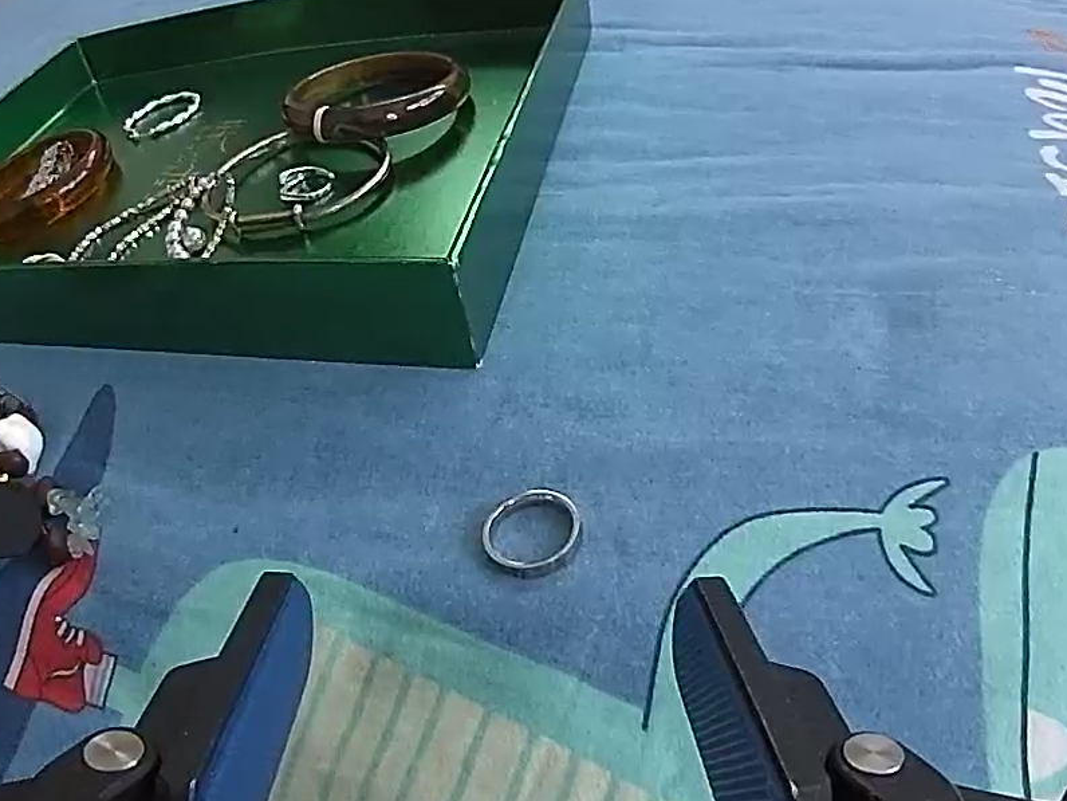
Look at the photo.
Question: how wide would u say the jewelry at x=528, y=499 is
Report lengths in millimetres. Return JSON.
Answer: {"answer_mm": 22}

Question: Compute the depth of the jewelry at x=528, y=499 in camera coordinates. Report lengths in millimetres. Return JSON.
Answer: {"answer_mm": 179}

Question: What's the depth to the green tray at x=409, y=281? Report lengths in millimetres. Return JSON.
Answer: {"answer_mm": 195}

